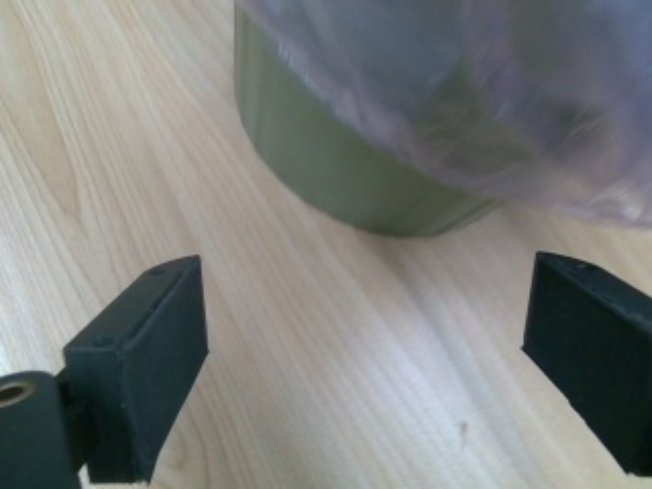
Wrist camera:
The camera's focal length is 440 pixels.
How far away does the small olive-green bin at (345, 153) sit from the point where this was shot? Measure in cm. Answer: about 16.2 centimetres
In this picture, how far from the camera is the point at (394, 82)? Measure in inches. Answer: about 4.9 inches
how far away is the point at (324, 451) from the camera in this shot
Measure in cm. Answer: about 17.1 centimetres
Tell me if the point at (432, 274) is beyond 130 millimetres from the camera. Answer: yes
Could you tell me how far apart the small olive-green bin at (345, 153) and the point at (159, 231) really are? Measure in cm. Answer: about 8.4 centimetres
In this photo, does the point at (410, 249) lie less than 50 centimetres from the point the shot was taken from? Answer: yes
